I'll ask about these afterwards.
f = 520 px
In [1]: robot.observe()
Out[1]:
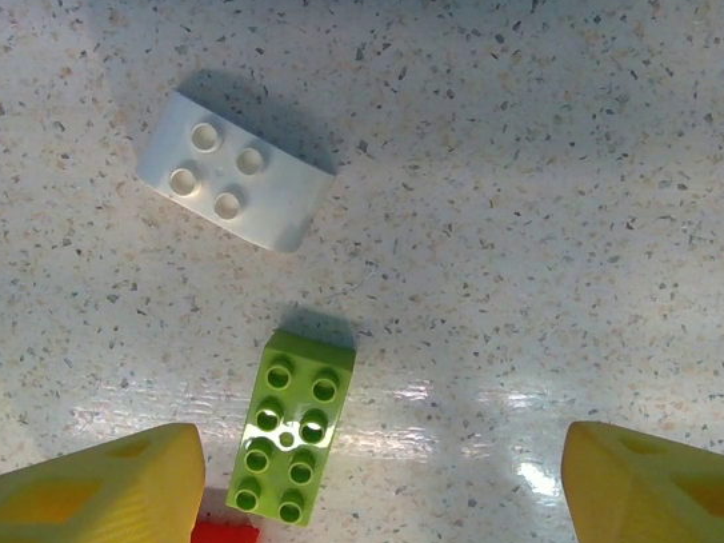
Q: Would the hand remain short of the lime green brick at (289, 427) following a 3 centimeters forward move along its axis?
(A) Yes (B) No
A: (A) Yes
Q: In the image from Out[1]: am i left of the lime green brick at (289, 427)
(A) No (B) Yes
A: (A) No
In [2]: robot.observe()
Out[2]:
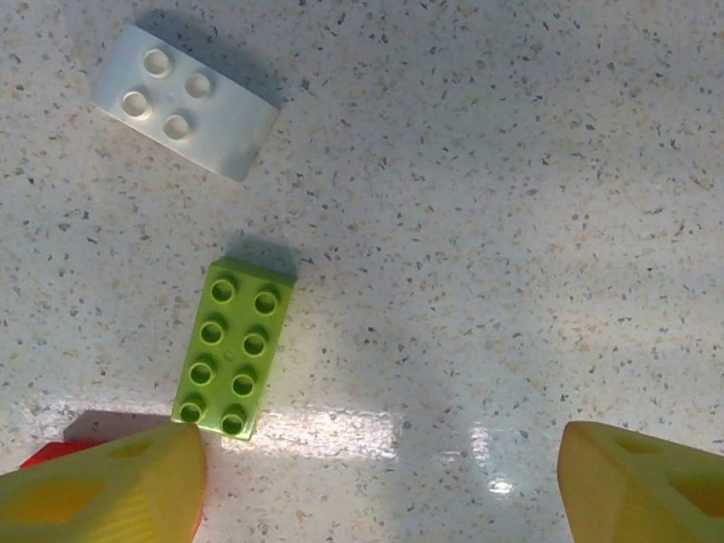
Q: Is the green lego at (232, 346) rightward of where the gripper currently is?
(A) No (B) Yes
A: (A) No
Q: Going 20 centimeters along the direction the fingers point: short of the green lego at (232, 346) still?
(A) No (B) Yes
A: (A) No
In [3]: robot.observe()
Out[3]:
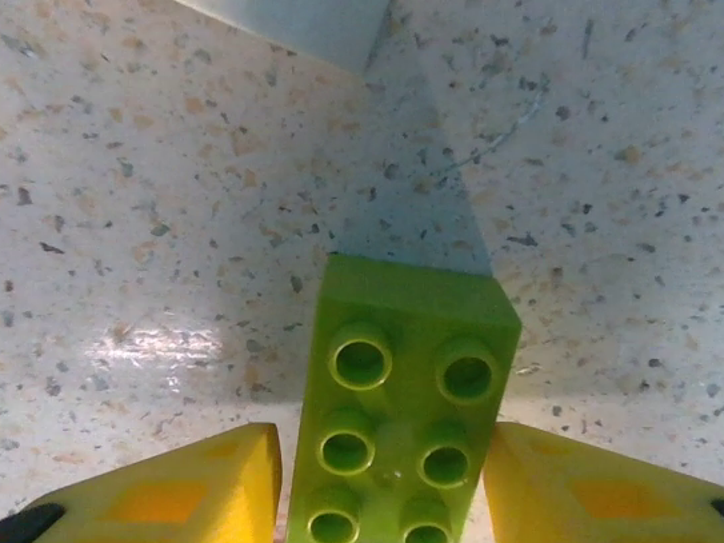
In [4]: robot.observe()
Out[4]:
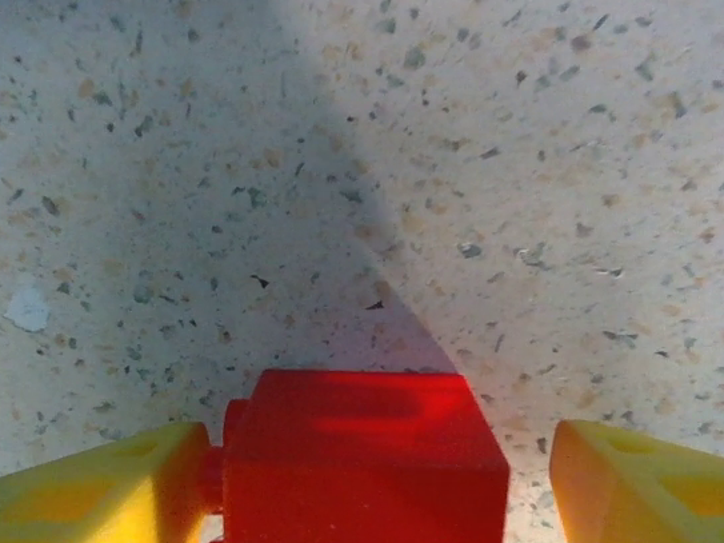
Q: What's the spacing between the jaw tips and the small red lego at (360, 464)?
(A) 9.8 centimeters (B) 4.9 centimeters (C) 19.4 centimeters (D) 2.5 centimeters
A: (D) 2.5 centimeters
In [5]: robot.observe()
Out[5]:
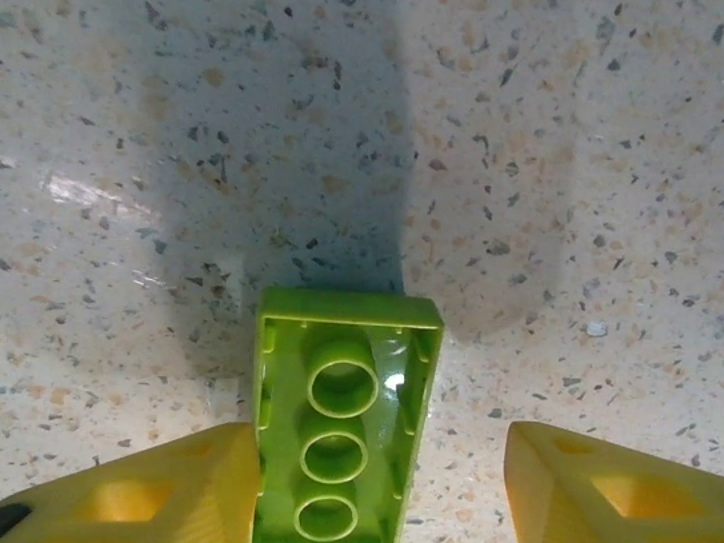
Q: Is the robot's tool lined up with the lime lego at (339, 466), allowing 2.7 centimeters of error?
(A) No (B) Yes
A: (B) Yes
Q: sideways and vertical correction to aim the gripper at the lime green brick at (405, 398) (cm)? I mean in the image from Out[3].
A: 0.4 centimeters to the right and 1.6 centimeters up.
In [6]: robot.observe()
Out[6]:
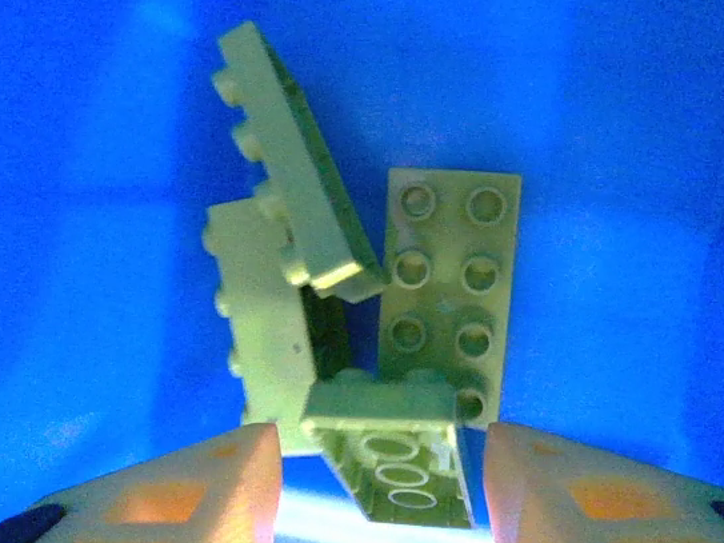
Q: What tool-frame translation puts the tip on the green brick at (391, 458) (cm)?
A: 0.2 centimeters to the right, 1.8 centimeters down and 1.5 centimeters forward.
